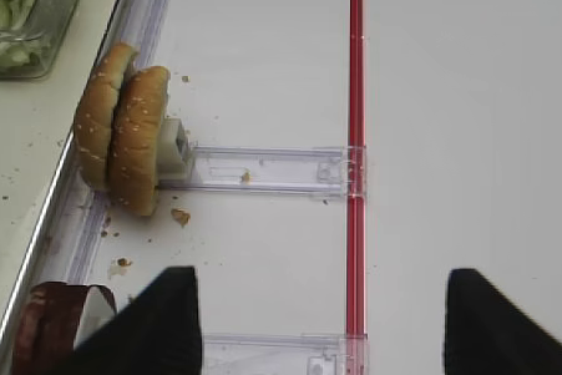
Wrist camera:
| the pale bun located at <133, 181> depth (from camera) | 13.3 inches |
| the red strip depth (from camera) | 13.6 inches |
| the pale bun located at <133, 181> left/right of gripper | left |
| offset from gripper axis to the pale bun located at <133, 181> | left 4.1 inches, down 2.7 inches |
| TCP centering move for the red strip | right 0.7 inches, down 5.7 inches |
